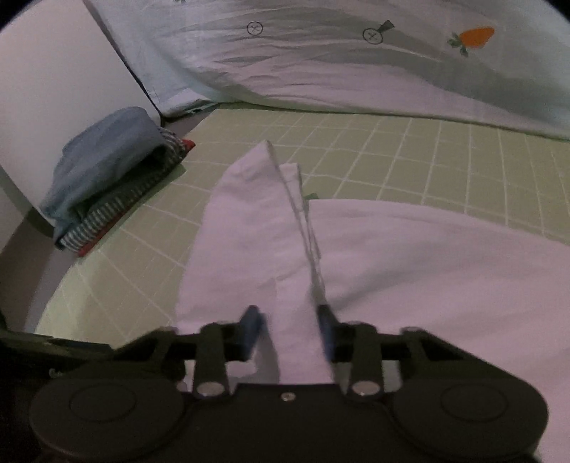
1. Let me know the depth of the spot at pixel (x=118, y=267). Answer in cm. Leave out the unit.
27.3
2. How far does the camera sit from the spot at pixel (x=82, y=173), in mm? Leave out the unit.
298
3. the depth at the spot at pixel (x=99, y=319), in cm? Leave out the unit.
23.2
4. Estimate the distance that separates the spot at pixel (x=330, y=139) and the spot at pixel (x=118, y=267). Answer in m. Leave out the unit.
0.299
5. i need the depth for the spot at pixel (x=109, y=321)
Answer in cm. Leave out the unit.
22.4
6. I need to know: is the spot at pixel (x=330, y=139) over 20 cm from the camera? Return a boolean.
true
